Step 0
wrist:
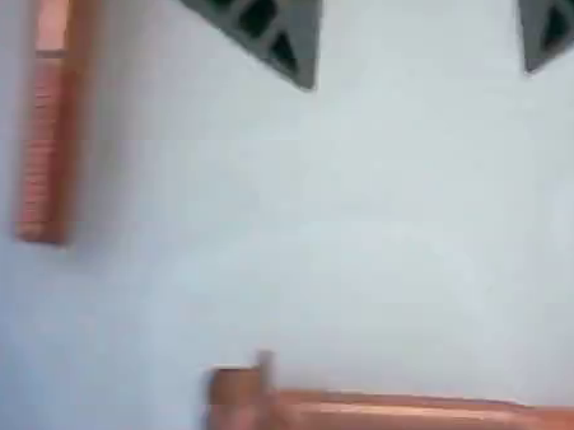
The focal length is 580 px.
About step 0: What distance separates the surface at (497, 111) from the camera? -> 0.193m from the camera.
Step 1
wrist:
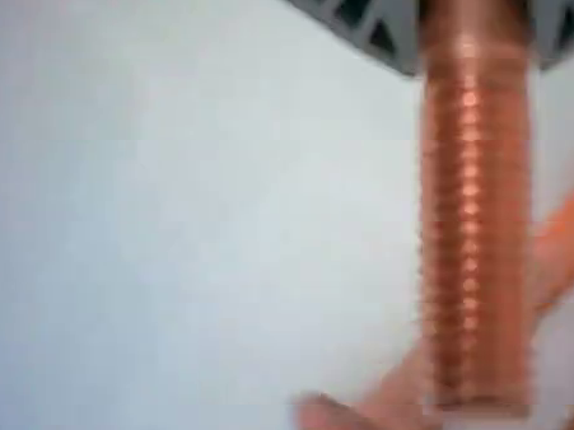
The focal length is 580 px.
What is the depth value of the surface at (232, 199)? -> About 0.196m.
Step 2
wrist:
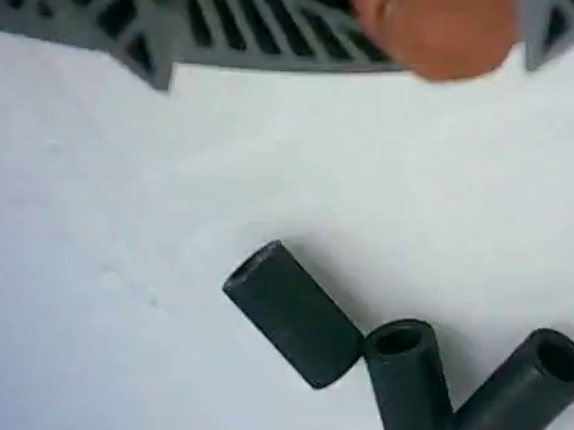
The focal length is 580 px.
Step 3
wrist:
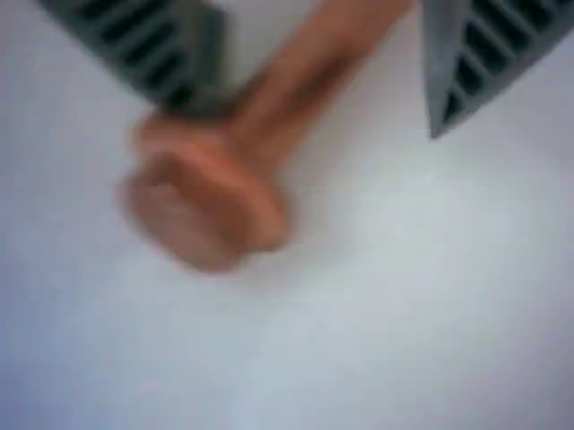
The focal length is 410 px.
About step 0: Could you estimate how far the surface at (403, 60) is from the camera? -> About 0.189m.
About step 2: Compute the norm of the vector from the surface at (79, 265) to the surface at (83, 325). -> ~0.022m
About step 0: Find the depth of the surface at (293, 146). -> It's roughly 0.201m from the lens.
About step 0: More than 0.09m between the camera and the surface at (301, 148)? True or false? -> true
